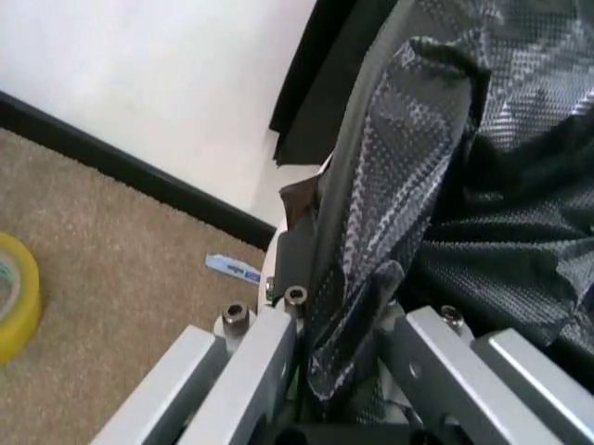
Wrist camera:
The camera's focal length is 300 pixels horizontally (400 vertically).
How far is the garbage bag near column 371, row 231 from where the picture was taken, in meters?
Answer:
approximately 0.085 m
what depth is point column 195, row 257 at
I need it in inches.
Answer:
approximately 20.1 in
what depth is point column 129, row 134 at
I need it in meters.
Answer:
approximately 0.454 m
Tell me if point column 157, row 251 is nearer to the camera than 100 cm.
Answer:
yep
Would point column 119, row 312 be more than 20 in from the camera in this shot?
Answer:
nope
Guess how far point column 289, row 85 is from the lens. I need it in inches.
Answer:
approximately 15.5 in
